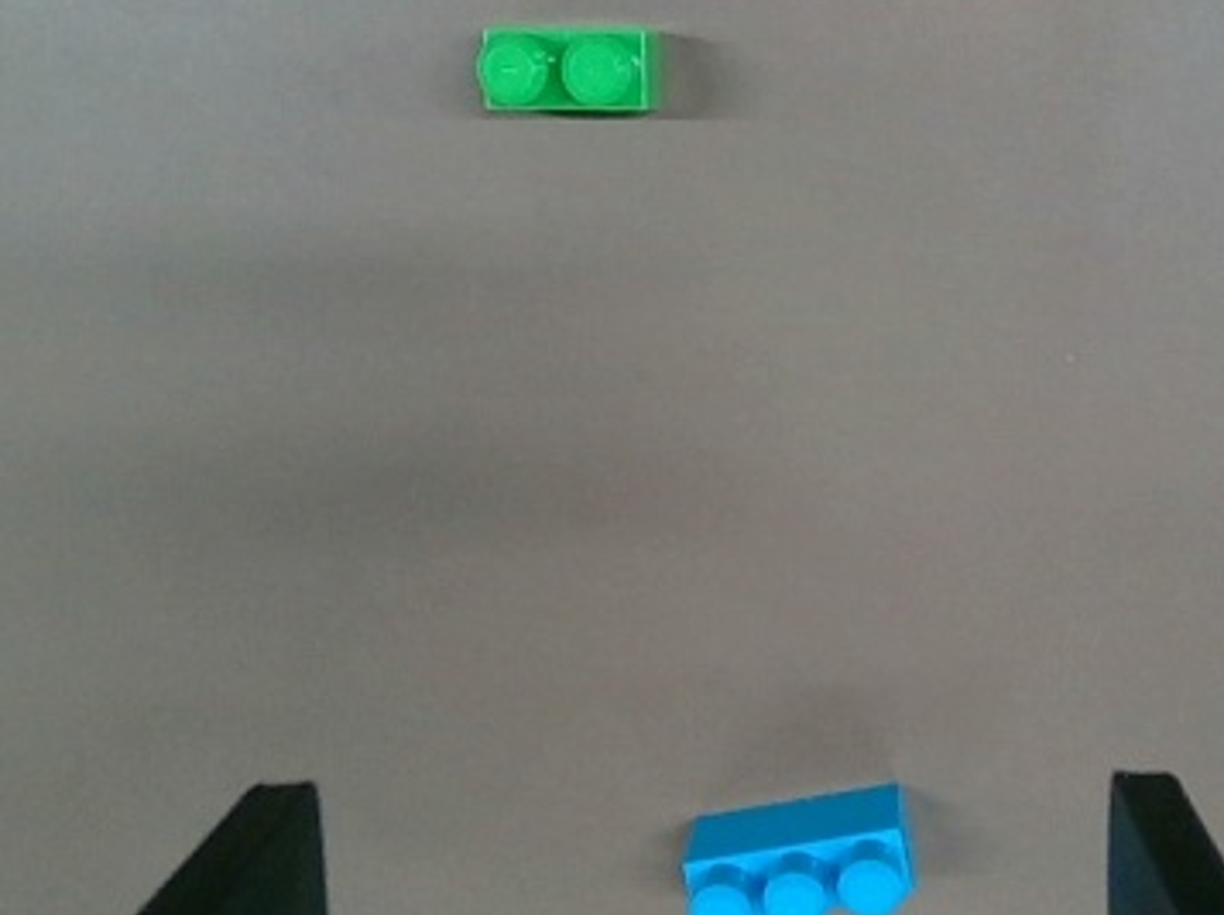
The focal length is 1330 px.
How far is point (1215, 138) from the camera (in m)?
0.54
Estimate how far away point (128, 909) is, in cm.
61.9
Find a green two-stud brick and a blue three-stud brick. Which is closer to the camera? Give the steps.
Green two-stud brick: pixel (564, 77), depth: about 49.2 cm
Blue three-stud brick: pixel (797, 861), depth: about 55.2 cm
Comparison: 49.2 < 55.2
Closer to the camera: green two-stud brick
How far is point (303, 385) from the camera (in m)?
0.57
